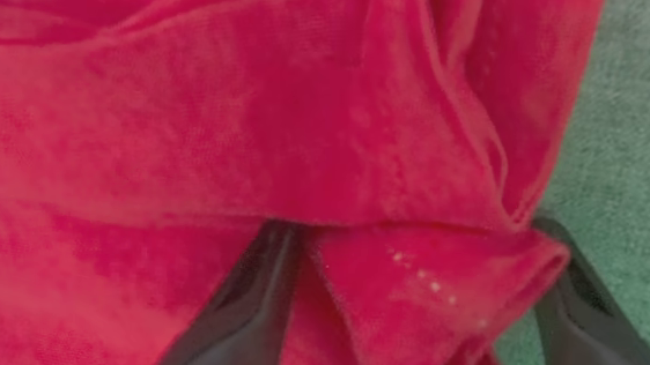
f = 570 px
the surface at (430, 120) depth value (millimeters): 82
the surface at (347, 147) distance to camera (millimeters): 91
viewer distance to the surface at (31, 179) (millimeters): 109
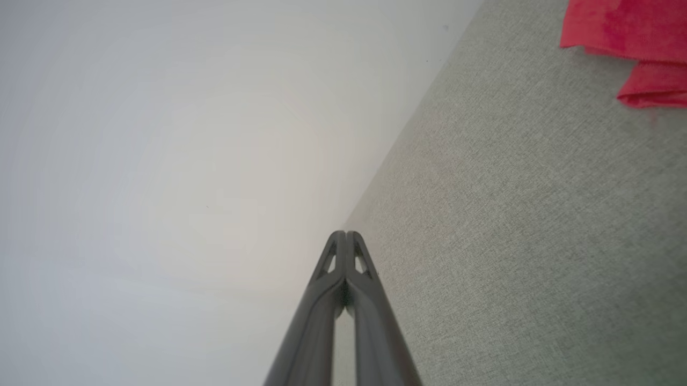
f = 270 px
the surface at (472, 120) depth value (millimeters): 235
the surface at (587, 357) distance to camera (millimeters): 117
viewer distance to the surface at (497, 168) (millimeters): 192
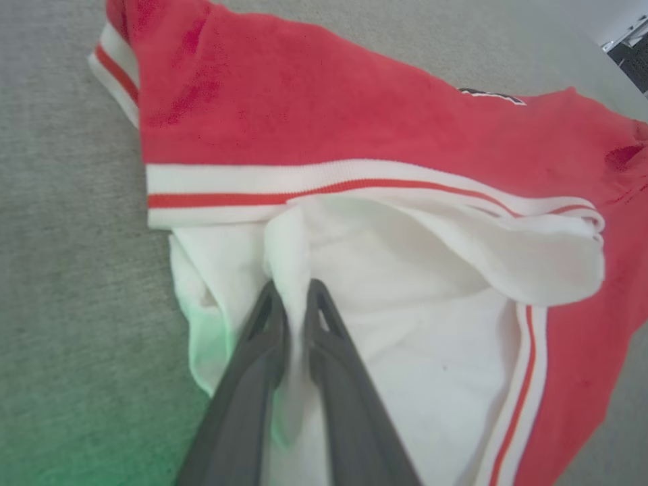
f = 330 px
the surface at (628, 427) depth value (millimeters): 165
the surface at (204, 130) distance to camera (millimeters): 104
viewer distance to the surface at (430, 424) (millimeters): 106
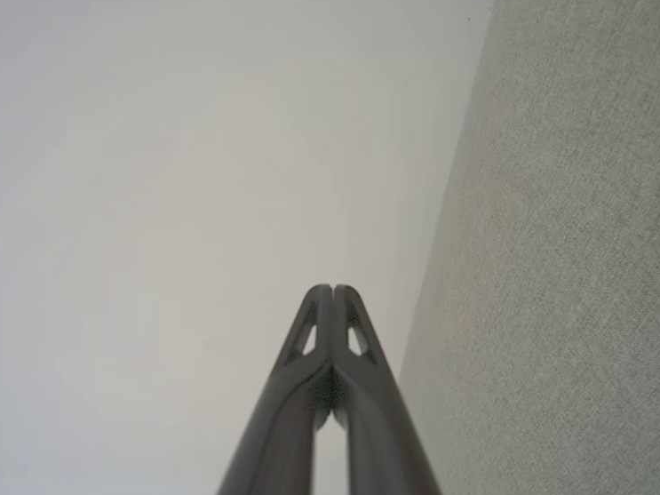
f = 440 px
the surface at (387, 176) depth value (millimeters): 641
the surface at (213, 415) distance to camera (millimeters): 741
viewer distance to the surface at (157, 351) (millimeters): 692
